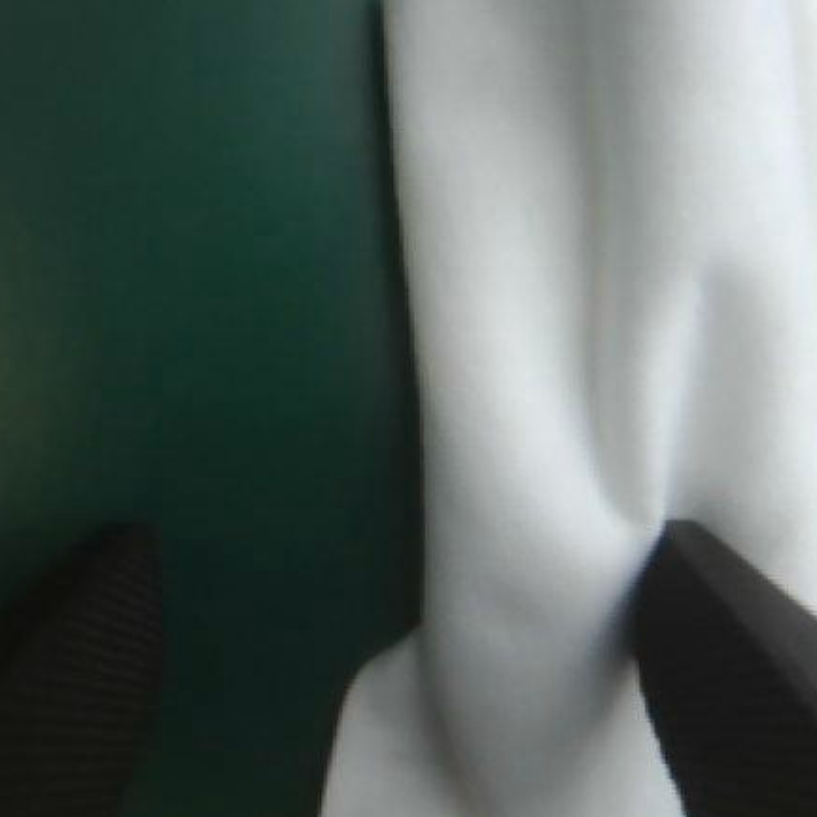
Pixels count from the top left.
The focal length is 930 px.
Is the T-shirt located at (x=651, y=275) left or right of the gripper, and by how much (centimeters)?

3.0 cm to the right

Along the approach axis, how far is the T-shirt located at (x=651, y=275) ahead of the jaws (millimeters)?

12 mm

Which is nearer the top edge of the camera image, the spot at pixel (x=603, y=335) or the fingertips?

the spot at pixel (x=603, y=335)

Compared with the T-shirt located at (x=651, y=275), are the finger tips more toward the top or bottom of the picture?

bottom

